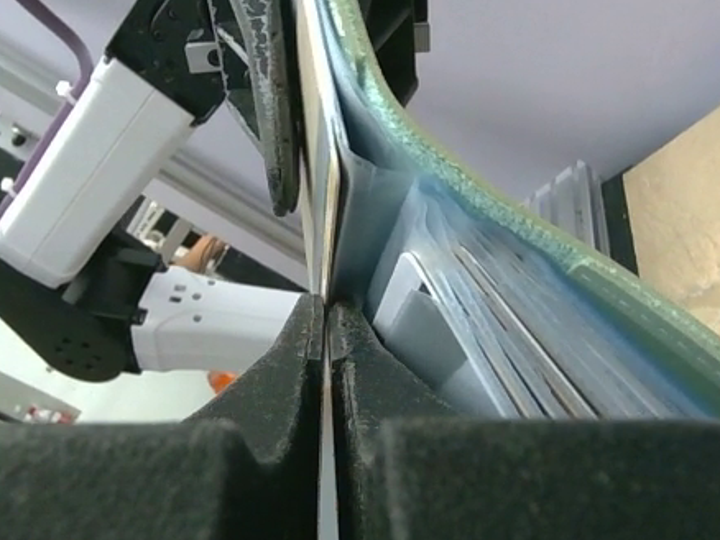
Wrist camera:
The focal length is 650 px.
Query: Relative to where the hand is now, is the holder @ column 452, row 184 left or right?
Result: right
Query: Estimate the camera's range to the holder @ column 452, row 184. I need it in cm.
Result: 9.2 centimeters
